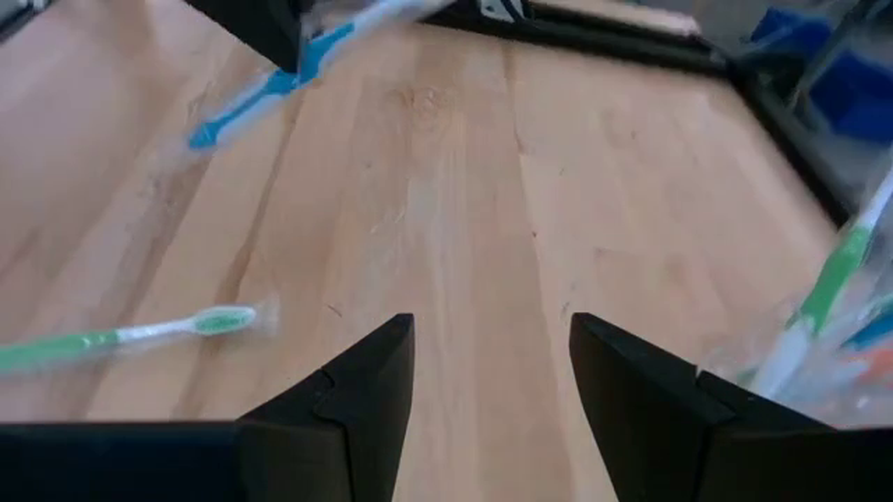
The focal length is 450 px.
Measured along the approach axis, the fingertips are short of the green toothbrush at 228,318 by 111 millimeters.
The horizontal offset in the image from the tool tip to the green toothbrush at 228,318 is 126 millimeters to the left.
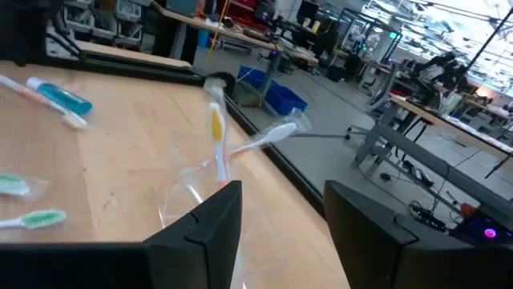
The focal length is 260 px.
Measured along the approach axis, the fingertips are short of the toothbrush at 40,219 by 98 millimeters.
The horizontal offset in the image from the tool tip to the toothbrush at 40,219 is 208 millimeters to the left.
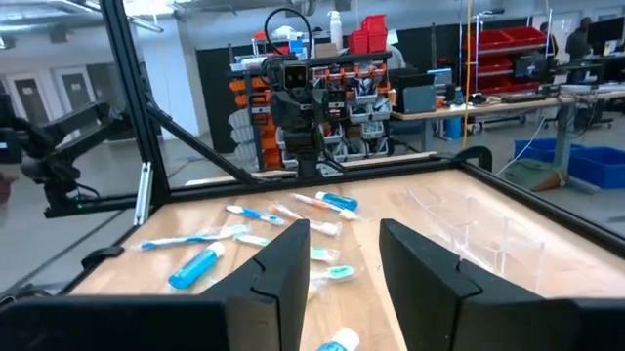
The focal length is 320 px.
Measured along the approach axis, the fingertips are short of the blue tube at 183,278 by 249 millimeters.
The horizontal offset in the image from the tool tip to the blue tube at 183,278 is 187 millimeters to the left.
